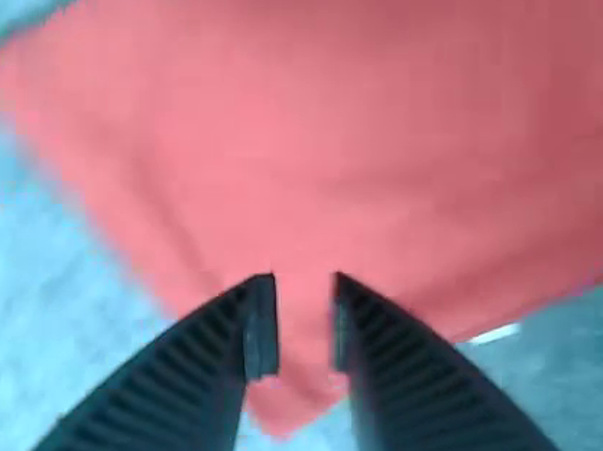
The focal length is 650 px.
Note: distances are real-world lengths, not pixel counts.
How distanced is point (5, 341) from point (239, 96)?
0.116 m

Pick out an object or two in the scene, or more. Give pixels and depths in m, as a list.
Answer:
- red shirt (433,80): 0.182 m

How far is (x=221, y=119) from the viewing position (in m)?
0.187

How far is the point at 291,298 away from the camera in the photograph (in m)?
0.214

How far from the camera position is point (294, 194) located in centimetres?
19.8

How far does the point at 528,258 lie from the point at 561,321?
1.11 inches

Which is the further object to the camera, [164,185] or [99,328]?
[99,328]

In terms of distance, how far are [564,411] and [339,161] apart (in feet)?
0.410

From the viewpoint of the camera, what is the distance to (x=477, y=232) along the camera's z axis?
20.3 centimetres

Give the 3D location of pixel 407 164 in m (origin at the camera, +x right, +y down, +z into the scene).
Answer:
(0.031, -0.018, 0.193)

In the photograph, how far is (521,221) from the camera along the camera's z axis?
0.662 feet

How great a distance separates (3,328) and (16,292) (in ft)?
0.050

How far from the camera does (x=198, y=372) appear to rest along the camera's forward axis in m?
0.103

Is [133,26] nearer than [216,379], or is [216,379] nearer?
[216,379]

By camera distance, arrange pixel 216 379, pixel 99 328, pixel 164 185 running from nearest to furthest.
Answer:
pixel 216 379
pixel 164 185
pixel 99 328

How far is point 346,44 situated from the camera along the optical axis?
177 mm

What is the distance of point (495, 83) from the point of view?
7.17 inches

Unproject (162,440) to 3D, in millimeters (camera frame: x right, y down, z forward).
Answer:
(-18, 29, 90)
